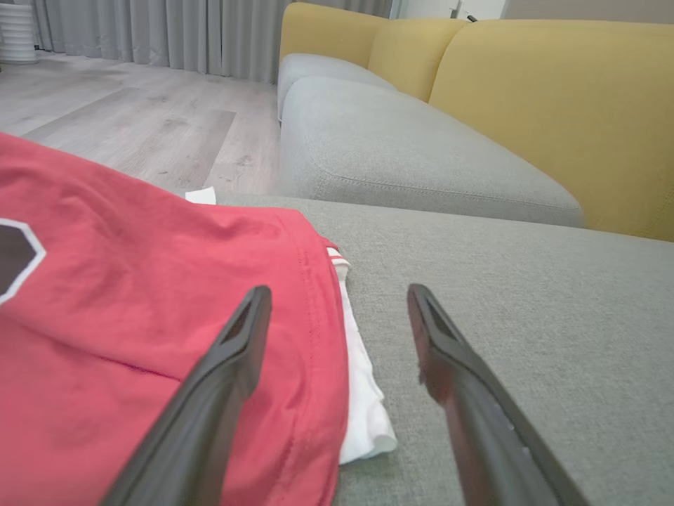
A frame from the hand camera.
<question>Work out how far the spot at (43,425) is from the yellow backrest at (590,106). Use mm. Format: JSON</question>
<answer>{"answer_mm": 968}</answer>
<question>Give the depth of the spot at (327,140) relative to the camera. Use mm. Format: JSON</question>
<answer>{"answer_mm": 641}</answer>
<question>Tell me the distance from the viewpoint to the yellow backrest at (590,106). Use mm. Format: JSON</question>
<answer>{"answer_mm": 731}</answer>
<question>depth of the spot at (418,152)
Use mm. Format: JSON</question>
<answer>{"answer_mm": 630}</answer>
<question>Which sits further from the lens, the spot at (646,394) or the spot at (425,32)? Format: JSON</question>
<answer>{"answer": "spot at (425,32)"}</answer>
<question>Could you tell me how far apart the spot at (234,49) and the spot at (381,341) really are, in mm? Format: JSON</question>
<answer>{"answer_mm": 3593}</answer>
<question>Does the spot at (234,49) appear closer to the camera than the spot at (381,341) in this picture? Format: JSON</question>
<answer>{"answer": false}</answer>
